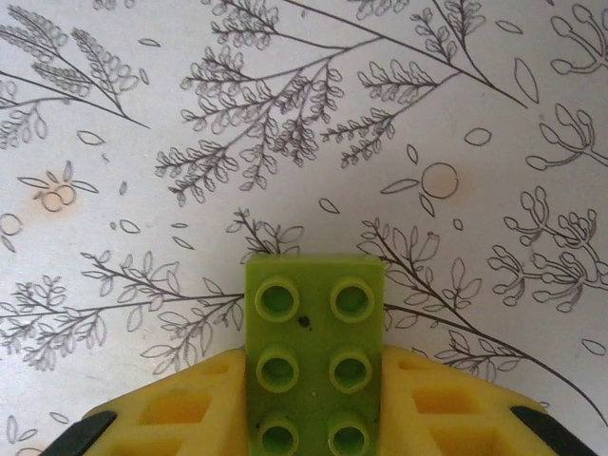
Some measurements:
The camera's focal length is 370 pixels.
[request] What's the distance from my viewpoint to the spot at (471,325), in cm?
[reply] Approx. 9.4 cm
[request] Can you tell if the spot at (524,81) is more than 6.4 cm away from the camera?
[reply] Yes
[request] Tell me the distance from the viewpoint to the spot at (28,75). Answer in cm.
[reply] Approx. 8.9 cm
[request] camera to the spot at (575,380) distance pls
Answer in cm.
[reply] Approx. 9.5 cm
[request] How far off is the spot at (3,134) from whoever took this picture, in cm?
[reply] Approx. 9.1 cm
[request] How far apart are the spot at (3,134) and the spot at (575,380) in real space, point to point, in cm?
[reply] Approx. 15.7 cm
